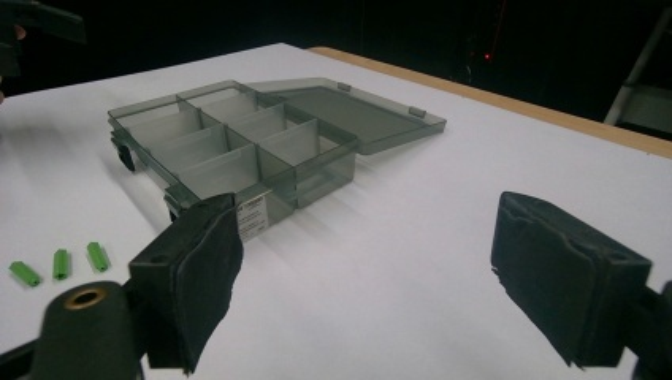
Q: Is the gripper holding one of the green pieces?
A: No, the green pieces are lying on the table.
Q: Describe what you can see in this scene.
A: A clear grey plastic organizer box with dividers sits open on a white tabletop. Three small green pieces lie on the table to the left, and two dark gripper fingers reach in from the bottom of the view. The background is mostly dark.
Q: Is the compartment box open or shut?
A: The compartment box is open, with its lid laid back.
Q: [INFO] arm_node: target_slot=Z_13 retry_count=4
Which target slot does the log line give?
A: Z_13
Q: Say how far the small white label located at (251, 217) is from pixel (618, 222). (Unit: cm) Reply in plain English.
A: That's roughly 26.5 cm.
